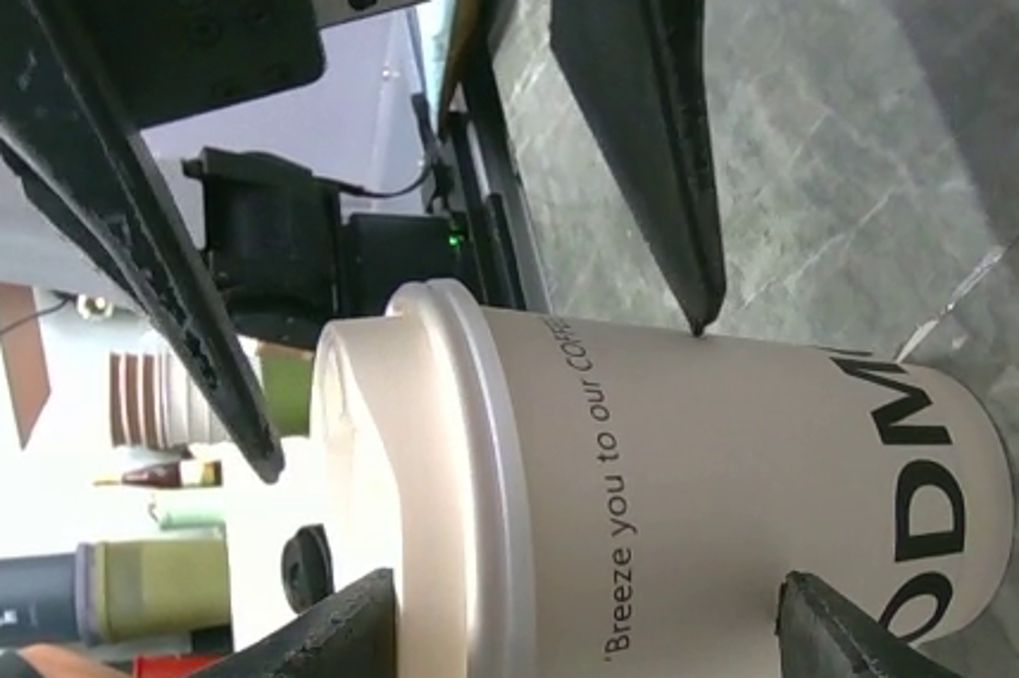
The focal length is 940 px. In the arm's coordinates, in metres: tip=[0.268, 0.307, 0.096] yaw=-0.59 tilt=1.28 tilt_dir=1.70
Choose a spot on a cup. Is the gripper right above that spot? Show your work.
Cup: at (594, 498)
Spot straight below the gripper: (926, 562)
Offset right in the image ~ 0.011 m, ignoring height (the point only appears left of the landing spot because of the viewpoint)
Offset up in the image ~ 0.017 m
Image right, in the arm's axes = (cos(yaw), sin(yaw)) = (cos(-0.59), sin(-0.59)) = (0.831, -0.556)
Image up, in the arm's axes = (-sin(yaw), cos(yaw)) = (0.556, 0.831)
Move = offset right * image right + offset up * image up = 0.011 * (0.831, -0.556) + 0.017 * (0.556, 0.831) = (0.019, 0.008) m
Target = tip + move = (0.268, 0.307) + (0.019, 0.008) = (0.287, 0.315) m
Distance to move = sqrt(0.019**2 + 0.008**2) = 0.021 m
Lined up (within 0.02 m)? 0.021 >= 0.02, so no
